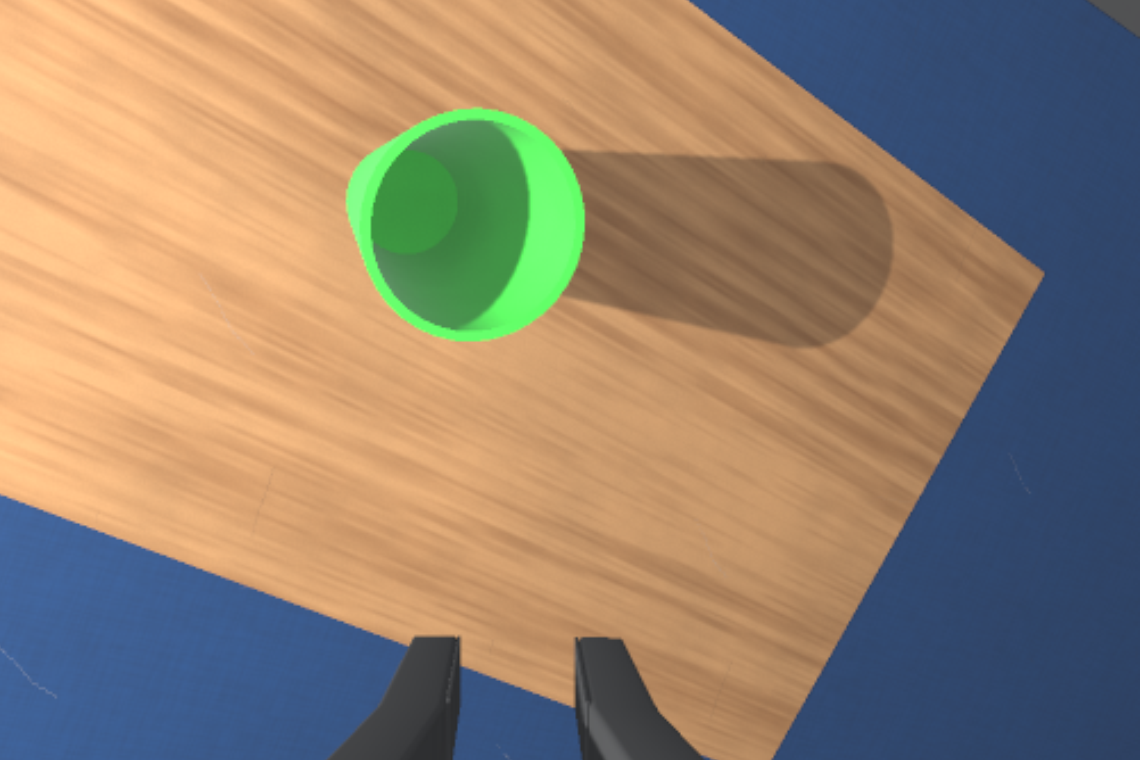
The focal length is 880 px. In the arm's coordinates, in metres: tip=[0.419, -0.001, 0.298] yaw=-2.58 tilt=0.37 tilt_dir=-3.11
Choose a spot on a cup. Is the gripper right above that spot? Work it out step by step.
Cup: at (467, 224)
Where the gripper would land: (345, 358)
Error right in the image ≈ 0.046 m
Error up in the image ≈ 0.054 m
Image right, in the arm's axes = (cos(yaw), sin(yaw)) = (cos(-2.58), sin(-2.58)) = (-0.846, -0.533)
Image up, in the arm's axes = (-sin(yaw), cos(yaw)) = (0.533, -0.846)
Move = error right * image right + error up * image up = 0.046 * (-0.846, -0.533) + 0.054 * (0.533, -0.846) = (-0.010, -0.070) m
New position = tip + move = (0.419, -0.001) + (-0.010, -0.070) = (0.409, -0.071) m
Distance to move = sqrt((-0.010)^2 + (-0.070)^2) = 0.071 m
Lined up (within 0.02 m)? 0.071 >= 0.02, so no
